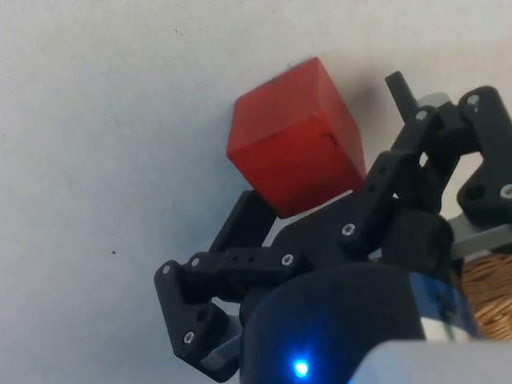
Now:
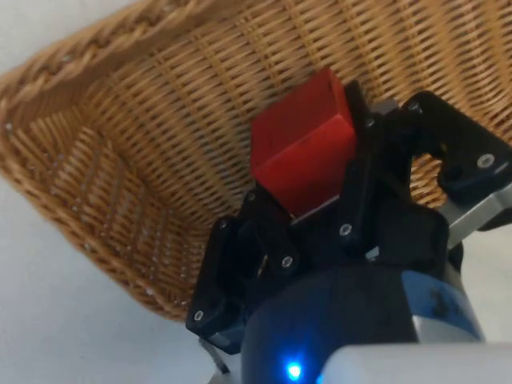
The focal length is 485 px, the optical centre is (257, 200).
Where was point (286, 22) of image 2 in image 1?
out of view
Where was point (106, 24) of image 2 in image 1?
out of view
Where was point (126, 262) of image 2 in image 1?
out of view
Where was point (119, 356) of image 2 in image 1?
out of view
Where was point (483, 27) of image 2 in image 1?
out of view
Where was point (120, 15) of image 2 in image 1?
out of view
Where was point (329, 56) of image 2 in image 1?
out of view
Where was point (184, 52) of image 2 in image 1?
out of view
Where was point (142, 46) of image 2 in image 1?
out of view
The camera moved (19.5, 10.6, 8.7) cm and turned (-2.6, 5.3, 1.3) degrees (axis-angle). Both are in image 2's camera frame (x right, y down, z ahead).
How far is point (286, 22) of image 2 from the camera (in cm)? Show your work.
In image 1: out of view, so can't triangulate
Estimated depth ≈ 26.0 cm
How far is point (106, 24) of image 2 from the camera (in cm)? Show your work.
In image 1: out of view, so can't triangulate
Estimated depth ≈ 20.0 cm
